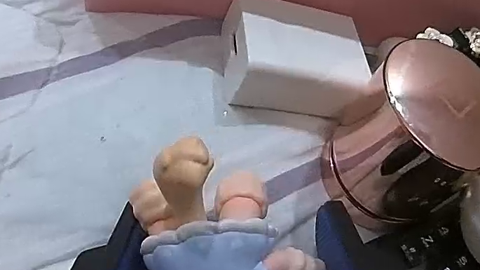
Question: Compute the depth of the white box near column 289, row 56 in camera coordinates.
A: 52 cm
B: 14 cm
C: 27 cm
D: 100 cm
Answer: B

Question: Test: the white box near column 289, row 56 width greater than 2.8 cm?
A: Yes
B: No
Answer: A

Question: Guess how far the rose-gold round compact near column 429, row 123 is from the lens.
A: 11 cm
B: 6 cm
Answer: A

